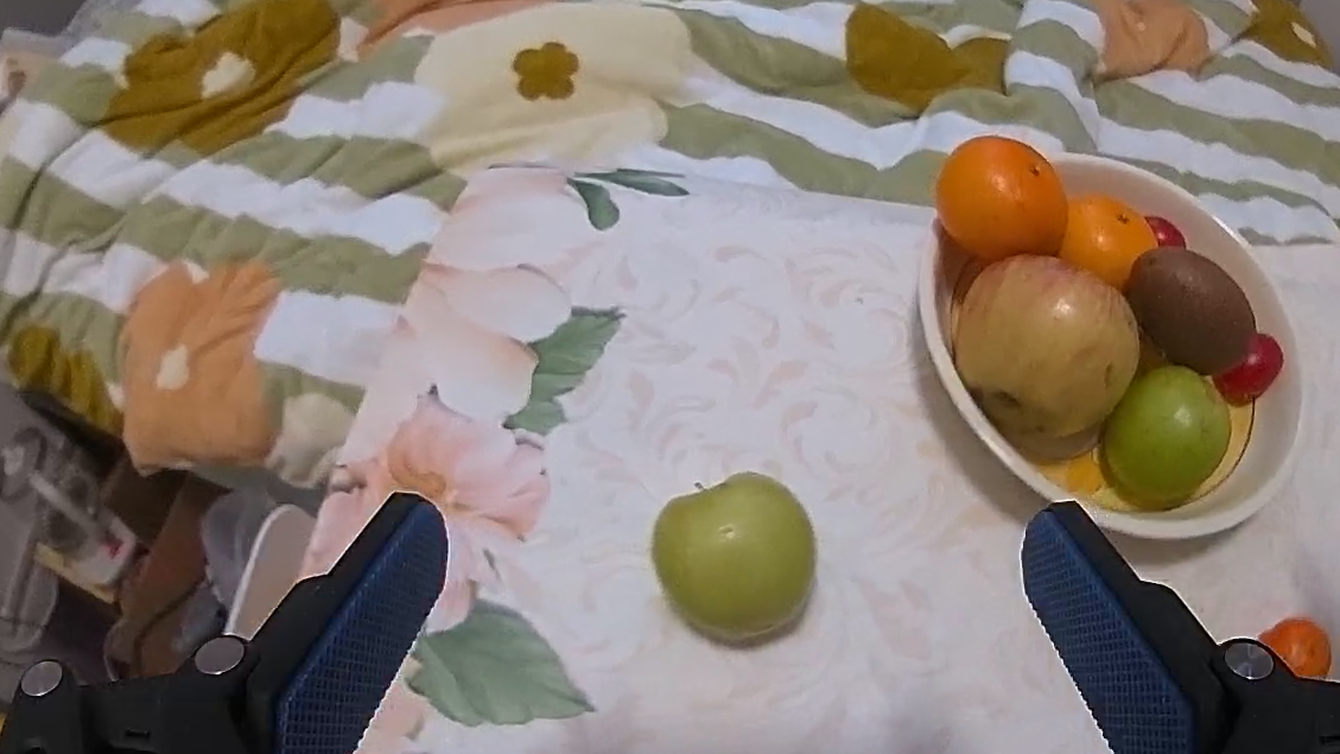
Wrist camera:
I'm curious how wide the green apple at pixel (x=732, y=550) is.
5.2 cm
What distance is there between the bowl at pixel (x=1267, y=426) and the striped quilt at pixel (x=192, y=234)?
87.7 cm
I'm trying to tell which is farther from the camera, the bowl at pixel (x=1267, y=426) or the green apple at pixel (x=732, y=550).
the bowl
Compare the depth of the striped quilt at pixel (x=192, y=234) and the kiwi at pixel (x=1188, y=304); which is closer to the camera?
the kiwi
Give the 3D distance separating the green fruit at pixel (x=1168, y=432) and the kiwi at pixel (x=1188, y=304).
5.0 cm
